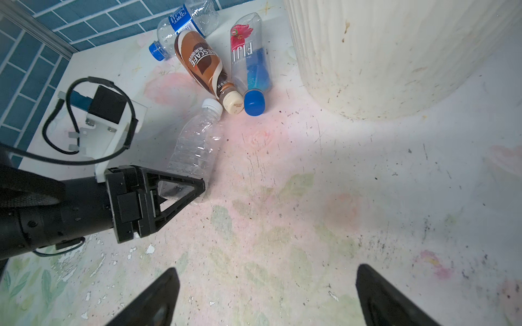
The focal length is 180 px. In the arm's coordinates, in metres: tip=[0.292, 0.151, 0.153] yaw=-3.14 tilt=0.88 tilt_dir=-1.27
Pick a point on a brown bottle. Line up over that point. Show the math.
Brown bottle: pixel (202, 62)
Spot straight below the gripper: (302, 258)
Offset right in the picture ≈ -0.130 m
Offset up in the picture ≈ 0.271 m
Picture right, in the arm's axes = (cos(yaw), sin(yaw)) = (cos(-3.14), sin(-3.14)) = (-1.000, -0.002)
Picture up, in the arm's axes = (-sin(yaw), cos(yaw)) = (0.002, -1.000)
Move = offset right · picture right + offset up · picture up = -0.130 · (-1.000, -0.002) + 0.271 · (0.002, -1.000) = (0.131, -0.271) m
Target = tip + move = (0.292, 0.151) + (0.131, -0.271) = (0.423, -0.120) m
Length of the move = √(0.131² + (-0.271)²) = 0.301 m
Lined up to begin with (within 0.02 m)? 0.301 ≥ 0.02, so no
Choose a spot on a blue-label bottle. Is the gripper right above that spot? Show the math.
Blue-label bottle: pixel (183, 22)
Spot straight below the gripper: (302, 258)
Offset right in the picture ≈ -0.187 m
Offset up in the picture ≈ 0.388 m
Picture right, in the arm's axes = (cos(yaw), sin(yaw)) = (cos(-3.14), sin(-3.14)) = (-1.000, -0.002)
Picture up, in the arm's axes = (-sin(yaw), cos(yaw)) = (0.002, -1.000)
Move = offset right · picture right + offset up · picture up = -0.187 · (-1.000, -0.002) + 0.388 · (0.002, -1.000) = (0.188, -0.388) m
Target = tip + move = (0.292, 0.151) + (0.188, -0.388) = (0.480, -0.237) m
Length of the move = √(0.188² + (-0.388)²) = 0.431 m
Lined up (within 0.02 m)? 0.431 ≥ 0.02, so no
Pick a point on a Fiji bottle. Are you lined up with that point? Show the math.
Fiji bottle: pixel (250, 62)
Spot straight below the gripper: (302, 258)
Offset right in the picture ≈ -0.047 m
Offset up in the picture ≈ 0.243 m
Picture right, in the arm's axes = (cos(yaw), sin(yaw)) = (cos(-3.14), sin(-3.14)) = (-1.000, -0.002)
Picture up, in the arm's axes = (-sin(yaw), cos(yaw)) = (0.002, -1.000)
Move = offset right · picture right + offset up · picture up = -0.047 · (-1.000, -0.002) + 0.243 · (0.002, -1.000) = (0.047, -0.243) m
Target = tip + move = (0.292, 0.151) + (0.047, -0.243) = (0.339, -0.092) m
Length of the move = √(0.047² + (-0.243)²) = 0.248 m
Lined up (within 0.02 m)? 0.248 ≥ 0.02, so no
